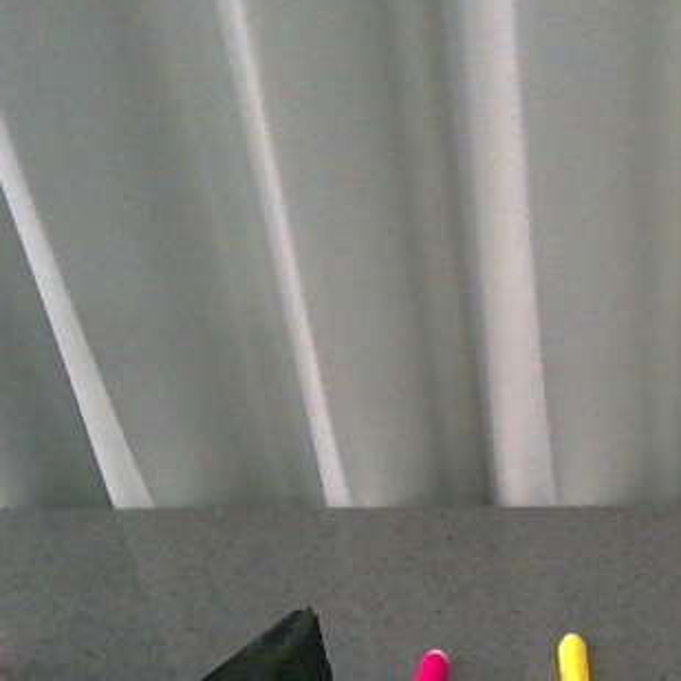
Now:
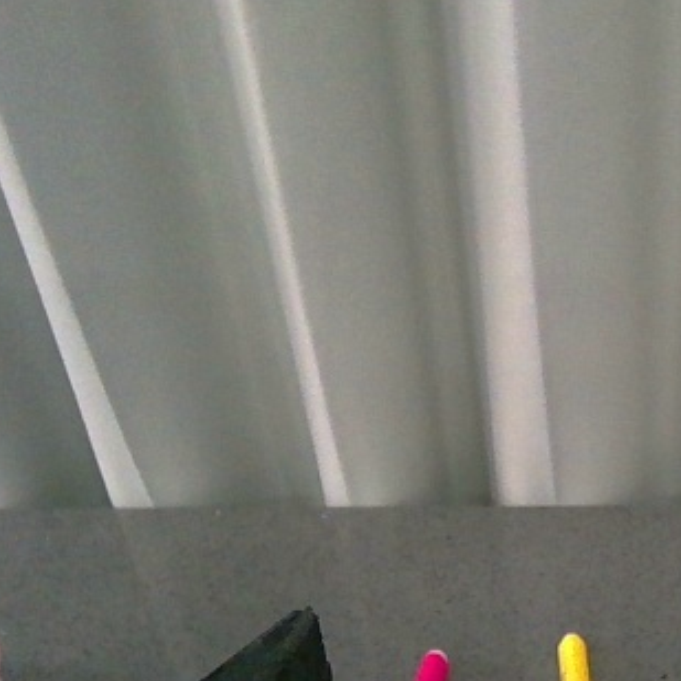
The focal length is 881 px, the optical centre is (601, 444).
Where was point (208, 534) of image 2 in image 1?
[208, 534]
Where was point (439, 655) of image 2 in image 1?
[440, 655]
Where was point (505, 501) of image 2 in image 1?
[506, 502]
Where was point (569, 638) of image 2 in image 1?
[570, 638]
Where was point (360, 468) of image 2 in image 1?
[360, 469]
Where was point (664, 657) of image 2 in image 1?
[664, 658]
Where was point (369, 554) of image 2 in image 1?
[369, 554]
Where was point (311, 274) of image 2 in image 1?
[312, 275]
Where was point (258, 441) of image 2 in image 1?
[259, 442]
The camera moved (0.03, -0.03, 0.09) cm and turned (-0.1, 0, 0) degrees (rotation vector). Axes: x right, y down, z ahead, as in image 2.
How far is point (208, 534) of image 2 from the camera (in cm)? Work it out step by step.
Same point in image 1: (208, 534)
Lens distortion: small
With the camera's turn undone = (208, 534) rotated by (0.1, 0, 0) degrees = (208, 532)
Disparity in y = 532 − 534 = -2 px, too small to triangulate
Depth ≈ 62.9 cm
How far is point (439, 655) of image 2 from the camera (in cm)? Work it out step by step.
Same point in image 1: (440, 655)
Lens distortion: small
With the camera's turn undone = (440, 655) rotated by (0.1, 0, 0) degrees = (440, 653)
Disparity in y = 653 − 655 = -2 px, too small to triangulate
Depth ≈ 50.3 cm
